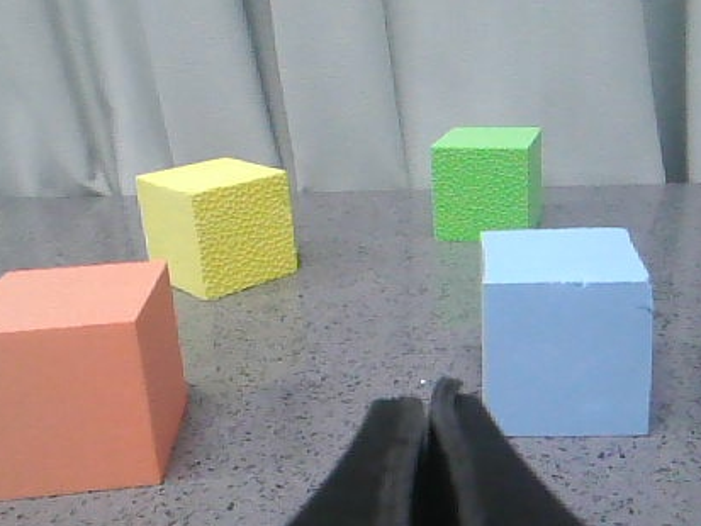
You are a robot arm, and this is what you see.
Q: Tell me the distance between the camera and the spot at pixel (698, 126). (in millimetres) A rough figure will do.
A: 607 millimeters.
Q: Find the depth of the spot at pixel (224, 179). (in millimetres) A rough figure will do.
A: 462 millimeters.
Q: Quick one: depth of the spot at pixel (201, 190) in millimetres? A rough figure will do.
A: 442 millimeters.
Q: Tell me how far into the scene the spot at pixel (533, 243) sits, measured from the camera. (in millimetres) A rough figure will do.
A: 322 millimeters.
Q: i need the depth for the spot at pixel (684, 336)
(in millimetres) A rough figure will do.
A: 369 millimeters.
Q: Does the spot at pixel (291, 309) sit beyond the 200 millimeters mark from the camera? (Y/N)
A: Y.
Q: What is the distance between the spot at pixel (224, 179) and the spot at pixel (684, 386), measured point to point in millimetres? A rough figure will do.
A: 262 millimeters.
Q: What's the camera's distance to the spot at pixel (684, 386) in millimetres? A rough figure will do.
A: 328 millimeters.
